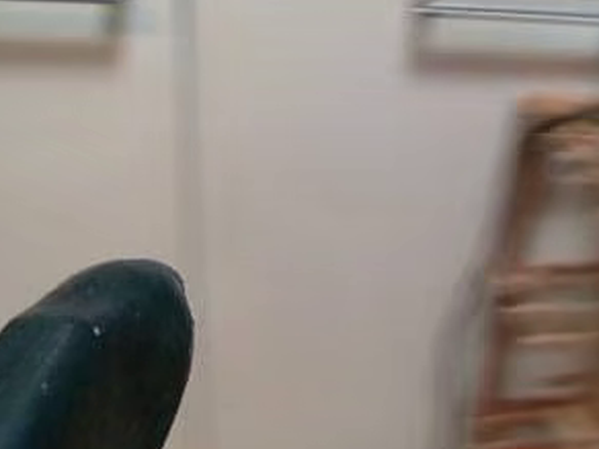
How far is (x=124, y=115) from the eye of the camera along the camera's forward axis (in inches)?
27.59

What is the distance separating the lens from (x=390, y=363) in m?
0.851

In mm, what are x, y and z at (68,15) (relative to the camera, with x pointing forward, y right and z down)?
(657, -176, -160)

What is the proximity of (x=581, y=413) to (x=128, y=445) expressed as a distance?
570 mm

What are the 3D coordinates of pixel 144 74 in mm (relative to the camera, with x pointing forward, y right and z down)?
(685, -124, -120)

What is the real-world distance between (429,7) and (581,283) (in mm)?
303

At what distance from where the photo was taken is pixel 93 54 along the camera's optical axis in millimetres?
673

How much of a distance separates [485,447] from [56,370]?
83.9 centimetres

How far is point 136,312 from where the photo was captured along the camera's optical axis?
0.279 ft

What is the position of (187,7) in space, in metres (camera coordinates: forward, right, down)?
(0.661, -0.086, -0.170)

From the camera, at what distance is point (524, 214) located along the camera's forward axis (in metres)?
0.750

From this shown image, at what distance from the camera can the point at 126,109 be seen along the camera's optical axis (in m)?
0.698

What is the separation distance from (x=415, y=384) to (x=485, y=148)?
0.897ft

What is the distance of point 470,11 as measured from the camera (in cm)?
66.8

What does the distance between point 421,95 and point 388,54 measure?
4.8 cm

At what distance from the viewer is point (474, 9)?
0.669 metres

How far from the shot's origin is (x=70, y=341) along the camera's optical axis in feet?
0.246

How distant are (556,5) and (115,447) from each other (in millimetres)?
677
